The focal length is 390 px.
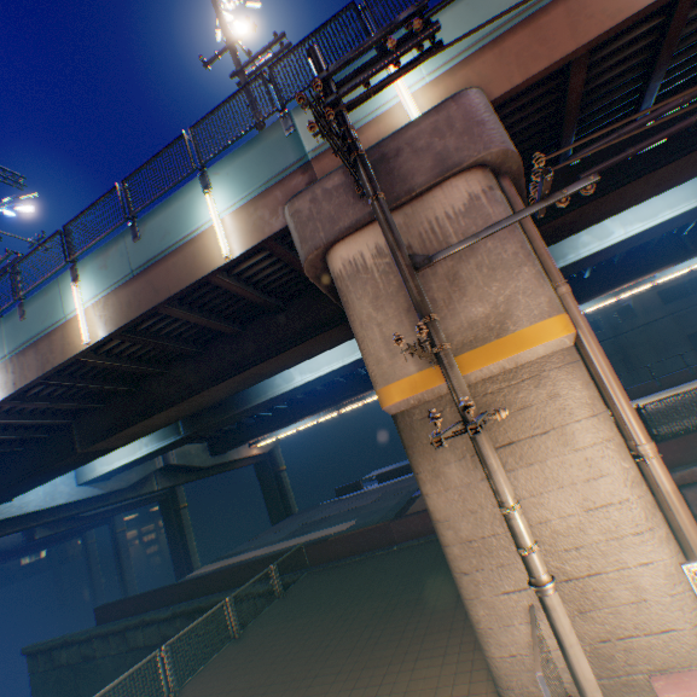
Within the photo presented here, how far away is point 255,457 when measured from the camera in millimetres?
40900

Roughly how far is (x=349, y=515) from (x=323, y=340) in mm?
18168

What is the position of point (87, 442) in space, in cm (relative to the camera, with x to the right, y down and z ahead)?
(-1030, 371, 1536)

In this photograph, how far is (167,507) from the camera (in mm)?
47199

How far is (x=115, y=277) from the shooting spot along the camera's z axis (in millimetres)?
10540

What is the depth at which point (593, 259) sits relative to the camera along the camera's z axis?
1502 centimetres

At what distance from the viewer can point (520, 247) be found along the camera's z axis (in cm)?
609

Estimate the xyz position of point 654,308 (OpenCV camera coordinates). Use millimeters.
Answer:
(31706, -4167, 39867)

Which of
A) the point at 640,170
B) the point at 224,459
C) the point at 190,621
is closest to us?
the point at 640,170

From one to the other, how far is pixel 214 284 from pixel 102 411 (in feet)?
30.1

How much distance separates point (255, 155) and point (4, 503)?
22.4 meters

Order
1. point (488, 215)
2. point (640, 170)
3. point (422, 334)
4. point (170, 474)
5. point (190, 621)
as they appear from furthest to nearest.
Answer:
point (170, 474)
point (190, 621)
point (640, 170)
point (488, 215)
point (422, 334)

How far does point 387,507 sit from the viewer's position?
24058 millimetres

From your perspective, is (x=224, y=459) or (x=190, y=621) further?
(x=224, y=459)

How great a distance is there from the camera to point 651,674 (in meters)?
4.16

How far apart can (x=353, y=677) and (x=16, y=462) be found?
17.3 metres

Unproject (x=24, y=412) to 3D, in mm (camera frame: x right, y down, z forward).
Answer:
(-11746, 2312, 14117)

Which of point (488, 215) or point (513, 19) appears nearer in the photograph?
point (488, 215)

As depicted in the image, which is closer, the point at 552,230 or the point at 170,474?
the point at 552,230

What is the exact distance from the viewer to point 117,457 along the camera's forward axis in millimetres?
22154

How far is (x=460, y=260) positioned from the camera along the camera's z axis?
6345mm

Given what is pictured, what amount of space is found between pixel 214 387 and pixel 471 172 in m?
10.5

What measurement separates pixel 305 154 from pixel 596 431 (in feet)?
25.4
